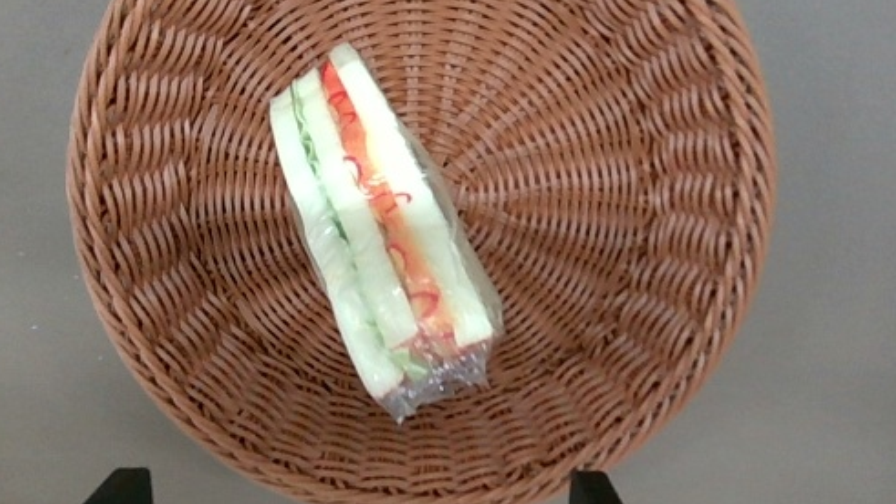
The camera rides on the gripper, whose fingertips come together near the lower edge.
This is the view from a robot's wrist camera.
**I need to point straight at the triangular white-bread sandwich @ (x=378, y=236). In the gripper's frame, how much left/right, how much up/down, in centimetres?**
To line the gripper up with the triangular white-bread sandwich @ (x=378, y=236) in its own frame, it should move 0.2 centimetres to the left and 4.3 centimetres up.

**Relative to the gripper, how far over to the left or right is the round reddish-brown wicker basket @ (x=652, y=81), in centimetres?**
Measured left/right from the fingertips, the round reddish-brown wicker basket @ (x=652, y=81) sits 11.7 centimetres to the right.

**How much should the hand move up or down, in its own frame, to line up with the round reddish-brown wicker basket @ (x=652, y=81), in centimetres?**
The up/down offset of the round reddish-brown wicker basket @ (x=652, y=81) from the tool axis, in the tool frame, is 10.3 centimetres up.

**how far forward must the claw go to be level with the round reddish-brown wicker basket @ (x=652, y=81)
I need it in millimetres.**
The gripper's remaining advance to be level with the round reddish-brown wicker basket @ (x=652, y=81) is 169 millimetres.

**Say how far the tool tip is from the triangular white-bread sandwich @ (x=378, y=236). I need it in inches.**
The triangular white-bread sandwich @ (x=378, y=236) lies roughly 4.2 inches from the fingertips.

